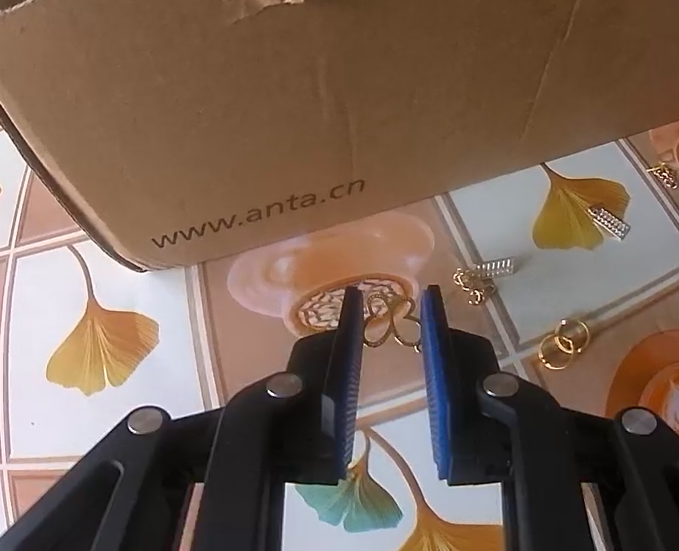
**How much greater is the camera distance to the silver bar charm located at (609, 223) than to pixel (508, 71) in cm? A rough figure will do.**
4

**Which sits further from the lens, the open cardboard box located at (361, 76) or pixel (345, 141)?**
pixel (345, 141)

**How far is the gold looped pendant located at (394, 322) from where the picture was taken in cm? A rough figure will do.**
15

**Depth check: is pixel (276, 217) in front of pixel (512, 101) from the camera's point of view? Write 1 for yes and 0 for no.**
0

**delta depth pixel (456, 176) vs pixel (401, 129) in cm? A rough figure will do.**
3

